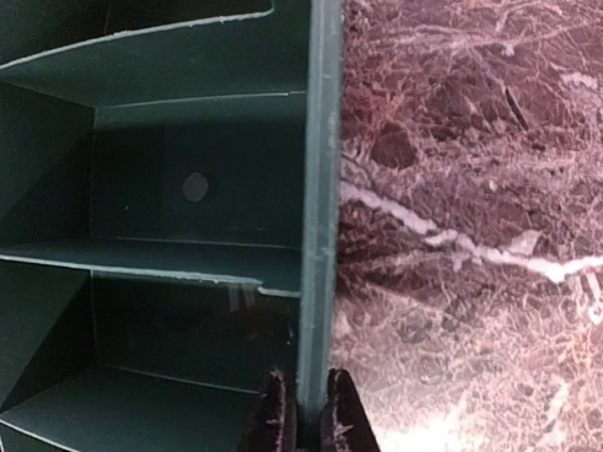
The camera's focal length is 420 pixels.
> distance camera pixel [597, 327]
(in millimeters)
Roughly 133 mm.
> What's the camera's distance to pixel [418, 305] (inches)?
Roughly 5.8 in.
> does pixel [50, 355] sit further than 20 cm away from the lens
Nope.
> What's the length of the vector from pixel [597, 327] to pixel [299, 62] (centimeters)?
Roughly 14.6 cm.
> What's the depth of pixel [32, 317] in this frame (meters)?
Roughly 0.136 m.
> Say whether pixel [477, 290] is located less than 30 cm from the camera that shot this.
Yep.
